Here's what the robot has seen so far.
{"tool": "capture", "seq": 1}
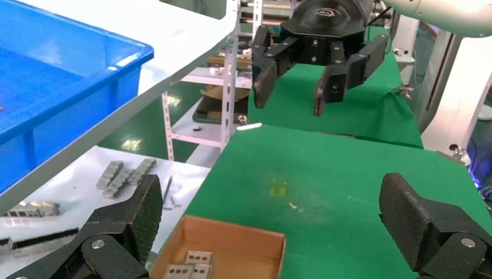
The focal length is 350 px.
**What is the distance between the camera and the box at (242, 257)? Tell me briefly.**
About 0.574 metres from the camera.

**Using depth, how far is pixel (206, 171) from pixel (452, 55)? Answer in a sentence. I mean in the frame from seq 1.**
I get 1.422 metres.

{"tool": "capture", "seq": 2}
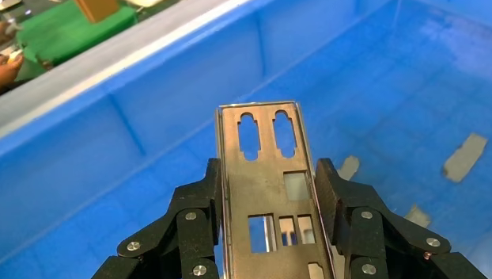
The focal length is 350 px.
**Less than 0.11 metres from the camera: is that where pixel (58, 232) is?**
no

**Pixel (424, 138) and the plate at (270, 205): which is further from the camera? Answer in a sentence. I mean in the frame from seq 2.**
Pixel (424, 138) is further away.

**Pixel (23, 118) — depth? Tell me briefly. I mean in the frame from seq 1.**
0.273 metres or so.

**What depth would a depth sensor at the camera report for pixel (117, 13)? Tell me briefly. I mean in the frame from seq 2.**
Maybe 1.456 metres.

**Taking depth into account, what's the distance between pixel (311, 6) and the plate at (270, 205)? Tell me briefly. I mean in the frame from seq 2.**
About 0.196 metres, straight-line.

